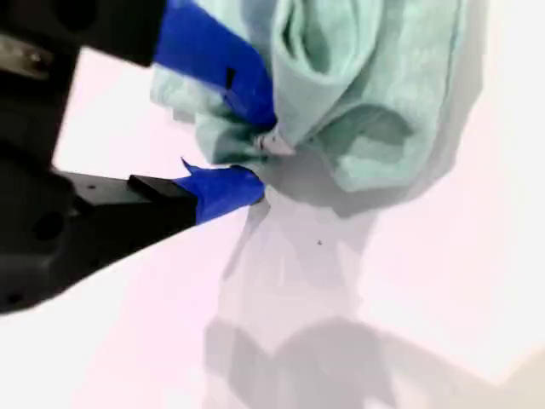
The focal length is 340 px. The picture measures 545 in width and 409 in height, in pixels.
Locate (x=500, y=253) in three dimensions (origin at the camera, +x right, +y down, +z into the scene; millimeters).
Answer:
(55, 11, 82)

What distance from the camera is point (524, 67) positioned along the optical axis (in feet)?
0.278

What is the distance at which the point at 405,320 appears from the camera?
94mm

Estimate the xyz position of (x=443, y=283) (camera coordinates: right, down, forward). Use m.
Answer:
(0.045, 0.020, 0.089)

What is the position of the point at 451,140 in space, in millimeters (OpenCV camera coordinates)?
(50, -19, 94)

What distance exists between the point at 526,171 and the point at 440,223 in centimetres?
2.3

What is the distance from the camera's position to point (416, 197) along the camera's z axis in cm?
9.8

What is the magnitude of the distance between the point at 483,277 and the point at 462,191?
0.075 ft

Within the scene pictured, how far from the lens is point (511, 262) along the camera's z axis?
0.080 meters

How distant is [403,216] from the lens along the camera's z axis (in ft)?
0.326

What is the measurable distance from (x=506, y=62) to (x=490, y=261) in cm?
5.2

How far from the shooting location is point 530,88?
0.273ft

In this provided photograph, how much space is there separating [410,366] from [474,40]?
0.093 meters

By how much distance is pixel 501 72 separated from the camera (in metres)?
0.088

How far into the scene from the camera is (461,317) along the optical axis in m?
0.085

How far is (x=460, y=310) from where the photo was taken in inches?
3.37

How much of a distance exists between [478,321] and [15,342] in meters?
0.303
